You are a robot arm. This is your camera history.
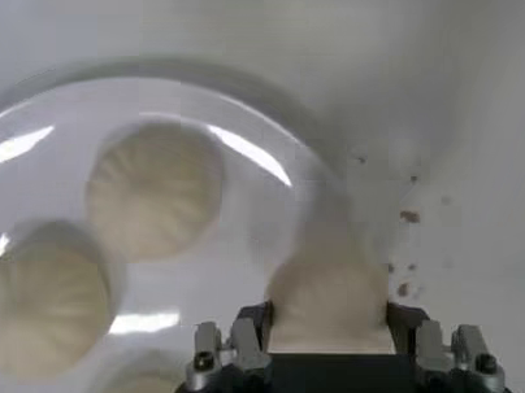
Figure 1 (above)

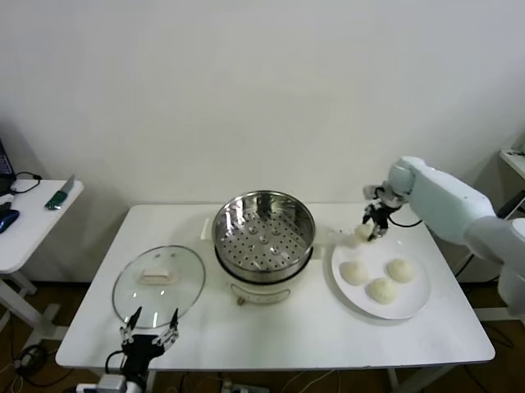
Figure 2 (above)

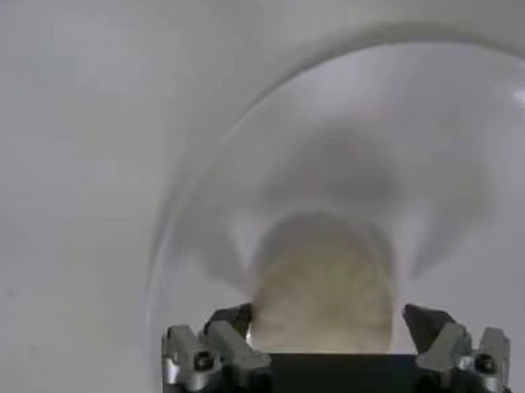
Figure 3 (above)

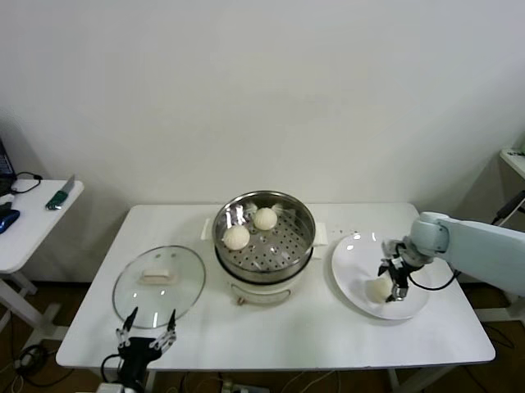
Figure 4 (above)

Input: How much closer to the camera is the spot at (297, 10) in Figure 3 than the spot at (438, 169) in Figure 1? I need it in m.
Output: 0.103 m
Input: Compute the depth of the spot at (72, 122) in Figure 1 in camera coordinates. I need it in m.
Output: Approx. 0.307 m
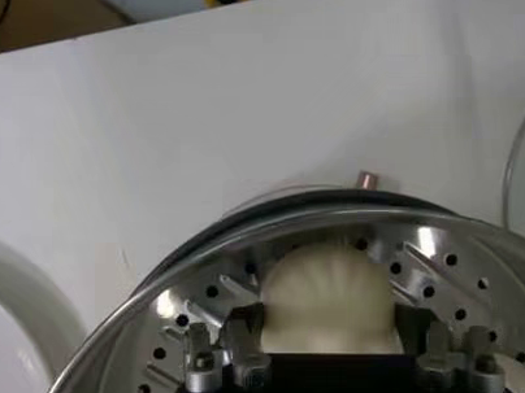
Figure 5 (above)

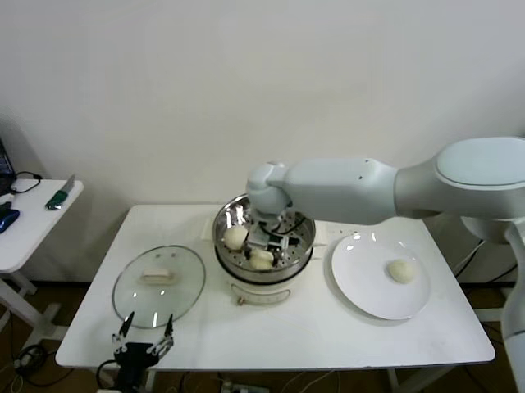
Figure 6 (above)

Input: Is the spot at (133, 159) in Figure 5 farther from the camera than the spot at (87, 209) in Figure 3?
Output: Yep
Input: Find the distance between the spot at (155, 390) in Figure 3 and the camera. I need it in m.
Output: Approx. 0.248 m
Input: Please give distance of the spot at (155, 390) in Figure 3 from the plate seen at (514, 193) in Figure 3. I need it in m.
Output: Approx. 0.241 m
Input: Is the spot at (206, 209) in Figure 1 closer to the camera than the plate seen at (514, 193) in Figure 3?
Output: Nope
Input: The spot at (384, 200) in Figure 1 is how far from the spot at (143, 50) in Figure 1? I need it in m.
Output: Approx. 0.226 m
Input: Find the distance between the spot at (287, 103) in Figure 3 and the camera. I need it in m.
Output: Approx. 0.225 m
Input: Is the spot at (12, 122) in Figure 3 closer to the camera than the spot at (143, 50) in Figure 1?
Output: Yep
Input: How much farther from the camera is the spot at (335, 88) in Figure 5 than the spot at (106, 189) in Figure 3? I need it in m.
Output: 0.110 m
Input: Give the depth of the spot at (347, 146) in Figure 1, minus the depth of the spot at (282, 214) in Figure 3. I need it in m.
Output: 0.114 m
